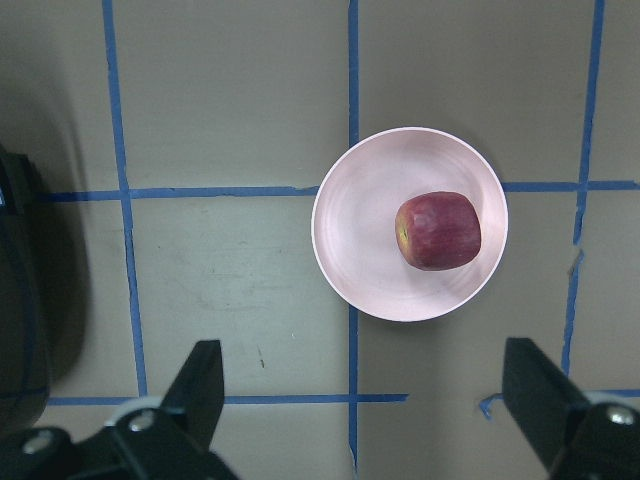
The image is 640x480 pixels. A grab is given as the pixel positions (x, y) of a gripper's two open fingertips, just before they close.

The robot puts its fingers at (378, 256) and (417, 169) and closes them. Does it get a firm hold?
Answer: No

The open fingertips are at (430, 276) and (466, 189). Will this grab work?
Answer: Yes

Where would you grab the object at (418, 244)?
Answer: [[390, 238], [484, 222]]

